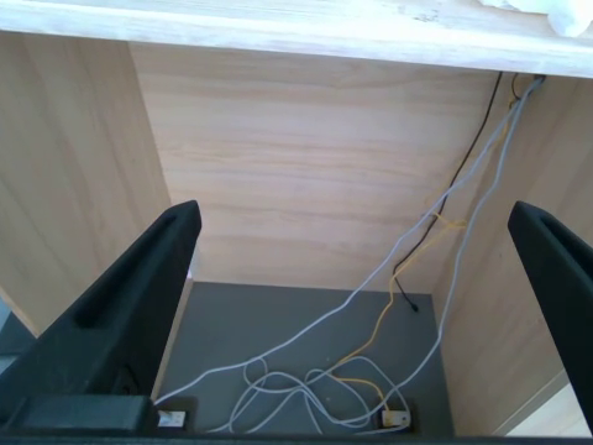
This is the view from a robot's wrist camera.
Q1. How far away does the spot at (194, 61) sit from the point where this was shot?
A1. I'd estimate 78.2 centimetres.

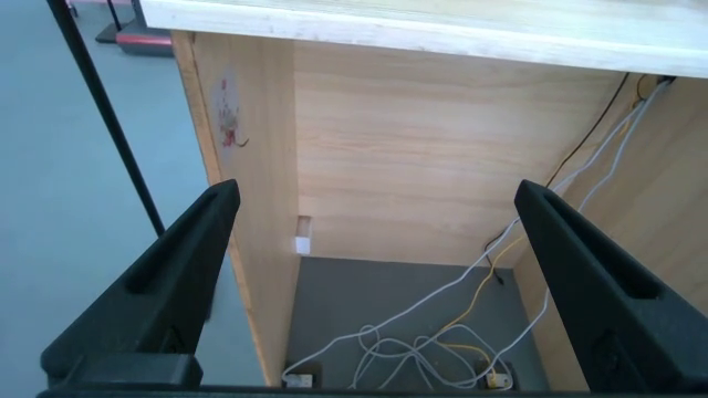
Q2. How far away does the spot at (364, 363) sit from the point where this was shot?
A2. I'd estimate 102.5 centimetres.

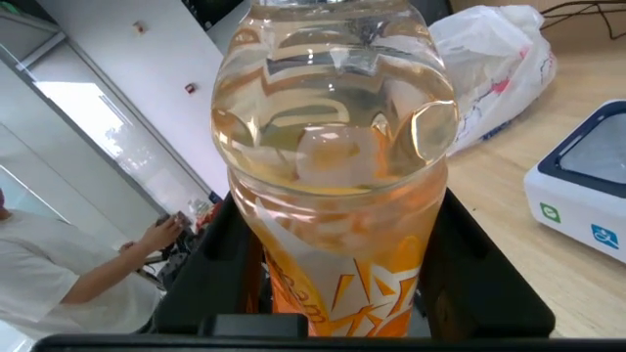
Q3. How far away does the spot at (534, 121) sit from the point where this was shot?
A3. I'd estimate 44.5 centimetres.

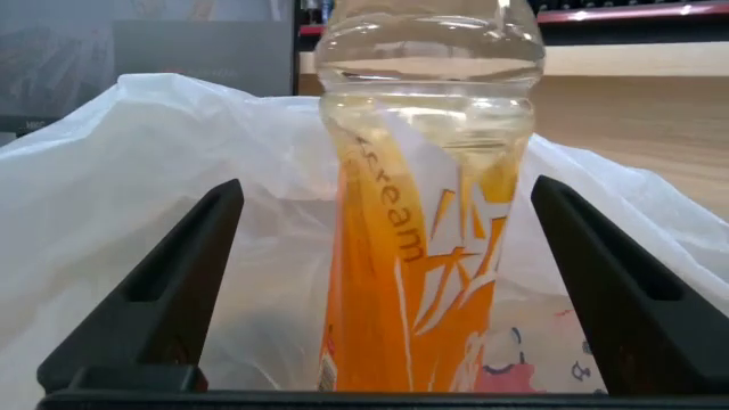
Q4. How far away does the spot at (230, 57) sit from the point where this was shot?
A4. I'd estimate 31.1 centimetres.

